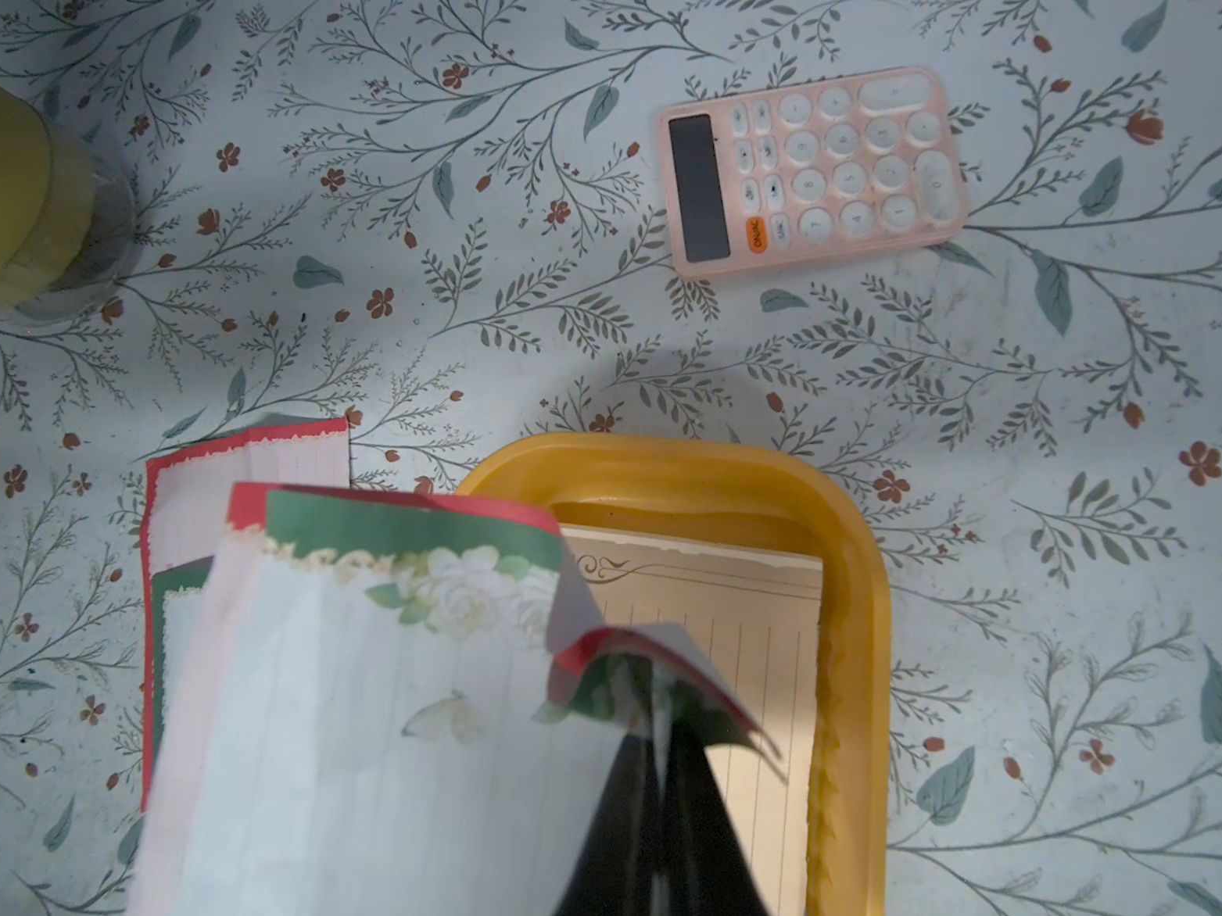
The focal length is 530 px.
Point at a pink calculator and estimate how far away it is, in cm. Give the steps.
Pixel: (817, 170)
Endpoints: (668, 197), (955, 149)
Span in pixels = √((955 - 668)² + (197 - 149)²) = 291 px
True span ≈ 14.1 cm
Distance = focal length × true span / span in pixels = 530 × 14.1 / 291 = 25.7 cm
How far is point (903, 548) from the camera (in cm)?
24.1
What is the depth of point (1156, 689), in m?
0.22
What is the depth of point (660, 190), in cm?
28.1
